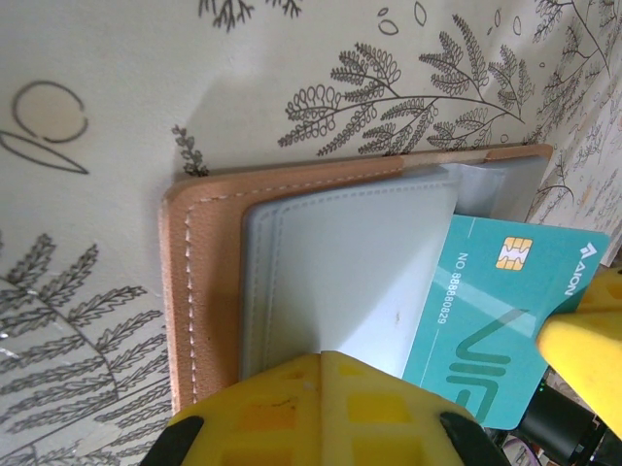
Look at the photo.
Which one is less deep in the scene, pixel column 189, row 246 or pixel column 386, row 316? Answer in a sentence.
Depth-wise, of pixel column 189, row 246 and pixel column 386, row 316, the nearer is pixel column 189, row 246.

Which one is less deep in the scene, pixel column 406, row 230 or the teal credit card at column 486, row 330? Answer in a sentence.
Depth-wise, of pixel column 406, row 230 and the teal credit card at column 486, row 330, the nearer is pixel column 406, row 230.

Which one is less deep in the scene, pixel column 567, row 282 or pixel column 90, row 259? Answer in a sentence.
Depth-wise, of pixel column 567, row 282 and pixel column 90, row 259, the nearer is pixel column 90, row 259.

